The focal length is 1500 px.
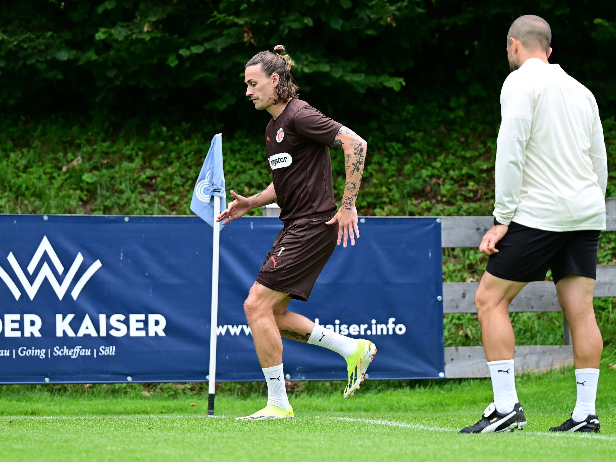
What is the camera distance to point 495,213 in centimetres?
764

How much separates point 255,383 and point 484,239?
6.18 meters

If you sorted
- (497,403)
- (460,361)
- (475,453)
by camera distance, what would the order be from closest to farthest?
(475,453) → (497,403) → (460,361)

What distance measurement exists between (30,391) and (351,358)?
4.13 metres

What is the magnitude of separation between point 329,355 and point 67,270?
240 cm

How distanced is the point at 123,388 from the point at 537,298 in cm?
388

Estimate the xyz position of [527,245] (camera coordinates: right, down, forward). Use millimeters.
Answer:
(1101, 73, 7525)

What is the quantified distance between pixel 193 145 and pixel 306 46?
7.20 feet

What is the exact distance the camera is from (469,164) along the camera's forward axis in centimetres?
2050

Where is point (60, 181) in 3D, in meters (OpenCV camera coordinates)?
(-3.18, -0.64, 19.21)

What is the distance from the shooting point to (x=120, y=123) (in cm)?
2168

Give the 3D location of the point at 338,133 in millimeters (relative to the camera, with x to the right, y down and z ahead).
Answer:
(184, -586, 8986)

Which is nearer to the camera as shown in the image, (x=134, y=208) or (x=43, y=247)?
(x=43, y=247)

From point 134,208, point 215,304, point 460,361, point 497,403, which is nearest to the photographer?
point 497,403

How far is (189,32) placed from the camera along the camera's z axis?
66.3 feet

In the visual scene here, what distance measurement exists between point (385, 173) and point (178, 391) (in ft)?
24.2

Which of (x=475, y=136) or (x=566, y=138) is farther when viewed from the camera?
(x=475, y=136)

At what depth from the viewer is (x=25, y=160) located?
1988 cm

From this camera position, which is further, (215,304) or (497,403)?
(215,304)

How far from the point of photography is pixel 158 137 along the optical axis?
21.2 metres

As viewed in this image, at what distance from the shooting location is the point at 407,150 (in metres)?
21.0

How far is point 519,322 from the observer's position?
1553 centimetres

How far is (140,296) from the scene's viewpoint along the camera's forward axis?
12.7 m
